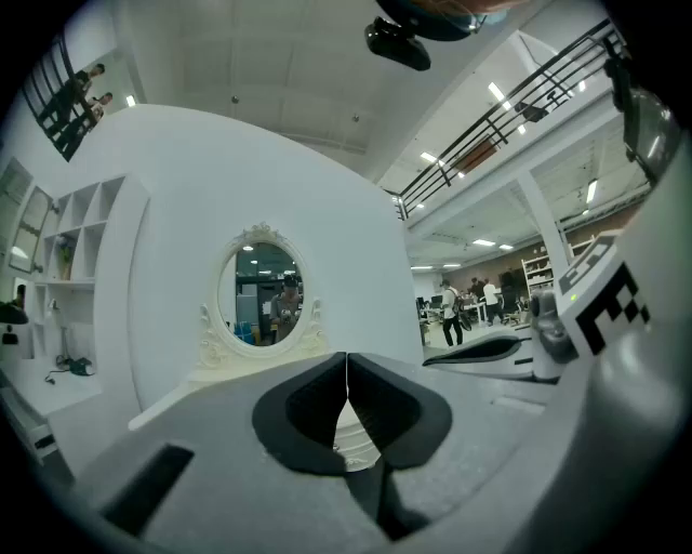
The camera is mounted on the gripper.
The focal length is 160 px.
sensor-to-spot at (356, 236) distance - 112.8 centimetres.
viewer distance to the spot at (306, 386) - 6.7 centimetres.
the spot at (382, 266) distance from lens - 116.1 centimetres.
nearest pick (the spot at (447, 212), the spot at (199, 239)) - The spot at (199, 239).
